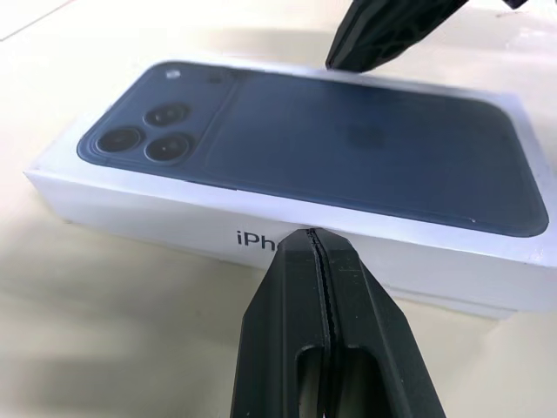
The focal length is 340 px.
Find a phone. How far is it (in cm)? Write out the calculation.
Location: (169, 122)
Endpoints: (114, 104), (532, 174)
Apparent span = √((532 − 114)² + (174 − 104)²) = 424 px
Actual span ≈ 15.1 cm
Depth = focal length × actual span ÷ apparent span = 340 × 15.1 ÷ 424 = 12.1 cm
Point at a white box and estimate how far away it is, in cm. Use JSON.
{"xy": [474, 272], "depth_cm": 9.6}
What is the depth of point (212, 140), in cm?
11.8
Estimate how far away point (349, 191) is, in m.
0.103
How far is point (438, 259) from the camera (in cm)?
9.5
